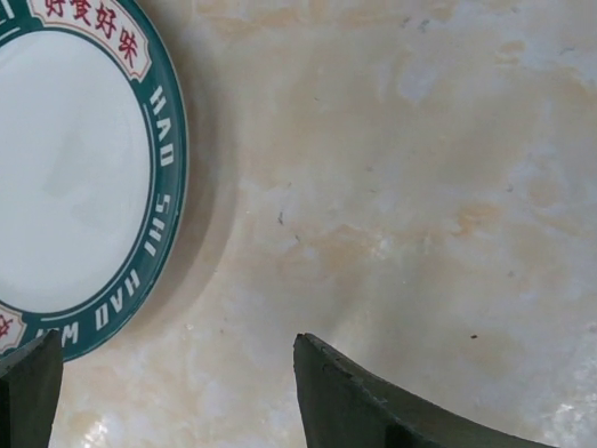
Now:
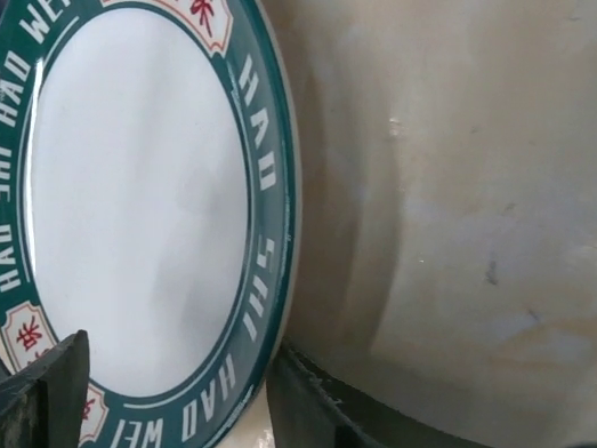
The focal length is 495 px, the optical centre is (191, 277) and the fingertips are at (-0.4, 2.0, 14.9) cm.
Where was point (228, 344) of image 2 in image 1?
[133, 261]
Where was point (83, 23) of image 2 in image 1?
[23, 33]
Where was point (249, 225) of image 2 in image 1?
[150, 188]
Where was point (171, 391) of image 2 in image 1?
[85, 302]
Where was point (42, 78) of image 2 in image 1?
out of view
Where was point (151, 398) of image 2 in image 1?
[67, 310]
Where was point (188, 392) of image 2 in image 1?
[100, 299]
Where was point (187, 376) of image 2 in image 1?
[99, 289]
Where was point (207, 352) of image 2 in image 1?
[114, 271]
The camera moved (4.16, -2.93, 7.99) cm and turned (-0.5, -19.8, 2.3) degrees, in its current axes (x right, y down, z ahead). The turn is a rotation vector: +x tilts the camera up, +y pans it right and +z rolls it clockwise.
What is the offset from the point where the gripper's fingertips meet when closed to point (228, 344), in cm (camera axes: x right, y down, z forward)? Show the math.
Match in image 1: (133, 261)
Lens distortion: small
With the camera's turn undone = (133, 261) rotated by (0.5, 19.8, -2.3) degrees = (306, 255)
Shift in y = 255 − 344 = -89 px
Pixels from centre = 255 − 277 = -22 px
Depth = (focal length × move down − pixels from centre × move ahead) ÷ shift = (495 × (-2.93) − (-22) × 7.99) ÷ (-89) = (-1450.35 − (-175.78)) ÷ (-89) = -1274.57 ÷ (-89) = 14.3 cm
Right of the camera = (x − centre x) × depth ÷ focal length = (228 − 191) × 14.3 ÷ 495 = 1.1 cm
Down from the camera = (y − centre y) × depth ÷ focal length = (344 − 277) × 14.3 ÷ 495 = 1.9 cm
Offset = (right, down, depth) − fingertips = (1.1, 1.9, 14.3) − (-0.4, 2.0, 14.9) = (1.5, -0.1, -0.6) cm
Would closing now pinch that exact spot? yes
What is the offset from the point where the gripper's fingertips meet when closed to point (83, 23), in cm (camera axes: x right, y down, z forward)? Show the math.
Match in image 1: (23, 33)
Lens distortion: small
With the camera's turn undone = (23, 33) rotated by (0.5, 19.8, -2.3) degrees = (191, 45)
Shift in x = 191 − 83 = 108 px
Pixels from centre = 191 − 191 = 0 px
Depth = (focal length × move right − pixels from centre × move ahead) ÷ shift = (495 × 4.16 − 0 × 7.99) ÷ 108 = (2059.2 − 0) ÷ 108 = 2059.2 ÷ 108 = 19.1 cm
Right of the camera = (x − centre x) × depth ÷ focal length = (83 − 191) × 19.1 ÷ 495 = -4.2 cm
Down from the camera = (y − centre y) × depth ÷ focal length = (23 − 277) × 19.1 ÷ 495 = -9.8 cm
Offset = (right, down, depth) − fingertips = (-4.2, -9.8, 19.1) − (-0.4, 2.0, 14.9) = (-3.8, -11.8, 4.2) cm
Would closing now pinch that exact spot? no
